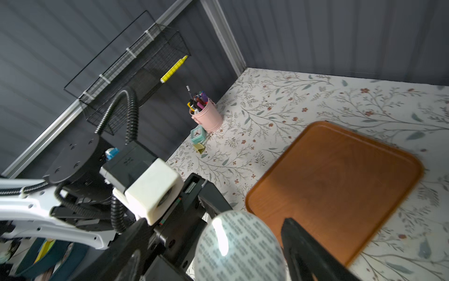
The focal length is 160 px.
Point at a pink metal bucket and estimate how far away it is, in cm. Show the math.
Position in the image: (208, 118)
Endpoints: (202, 109), (216, 130)
Size in pixels = sqrt((216 - 202)**2 + (130 - 109)**2) = 25 px
Actual size ~ 10.5 cm
Distance = focal length * actual size / size in pixels = 160 * 10.5 / 25 = 67.2 cm
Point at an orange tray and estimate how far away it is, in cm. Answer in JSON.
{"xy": [339, 182], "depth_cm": 33.9}
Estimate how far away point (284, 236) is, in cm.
9.3
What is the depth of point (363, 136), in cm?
35.2
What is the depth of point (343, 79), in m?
0.466
